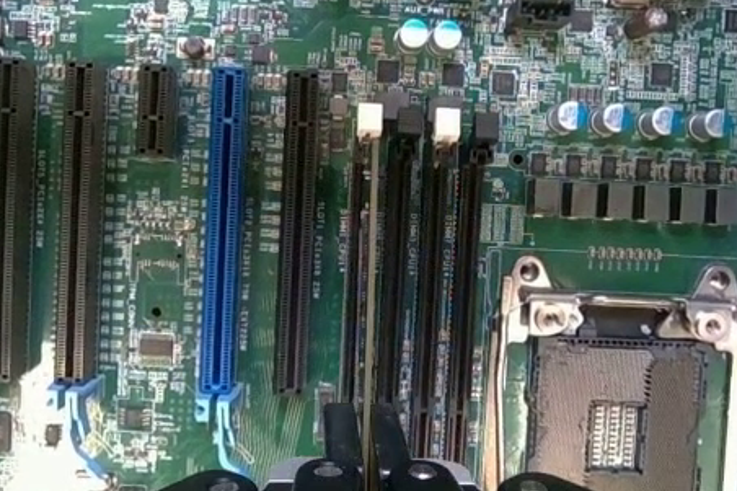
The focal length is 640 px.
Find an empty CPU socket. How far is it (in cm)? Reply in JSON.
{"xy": [623, 418], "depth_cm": 18.5}
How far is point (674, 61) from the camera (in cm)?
18.4
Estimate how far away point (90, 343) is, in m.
0.18
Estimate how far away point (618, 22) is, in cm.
18.4
